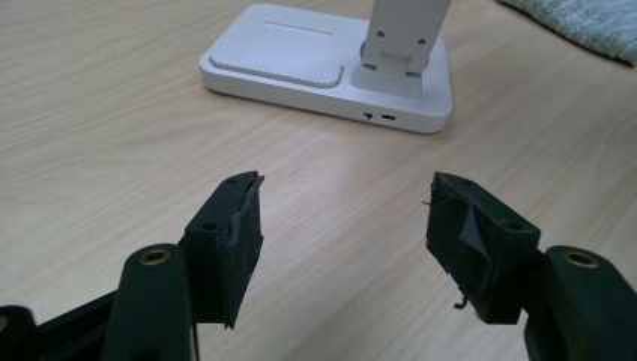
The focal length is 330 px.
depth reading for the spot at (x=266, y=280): 14.7 cm.
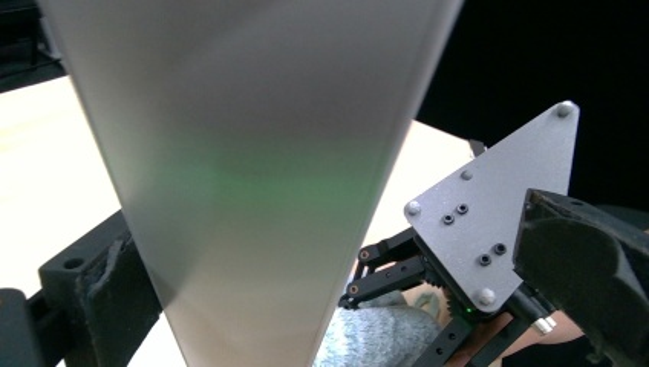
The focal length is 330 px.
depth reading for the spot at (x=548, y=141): 13.0 cm.
